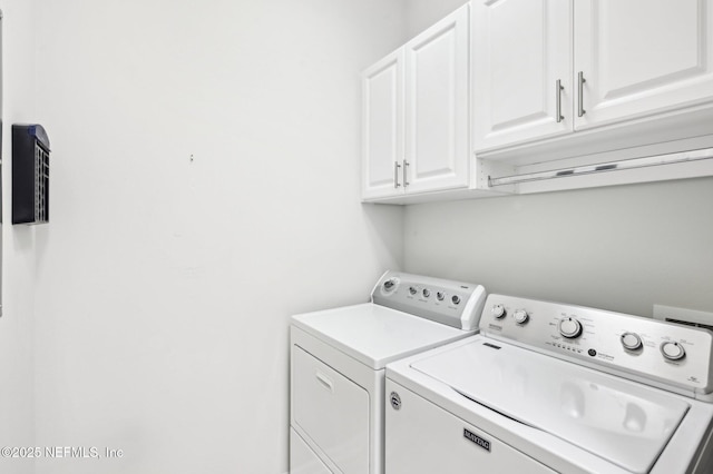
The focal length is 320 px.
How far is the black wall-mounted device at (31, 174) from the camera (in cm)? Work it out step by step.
Edges: (31, 124), (29, 224)
True span: about 28.9 cm
Span in pixels = sqrt((31 - 29)^2 + (224 - 124)^2) = 100 px
Distance = focal length * true span / span in pixels = 320 * 28.9 / 100 = 92.5 cm
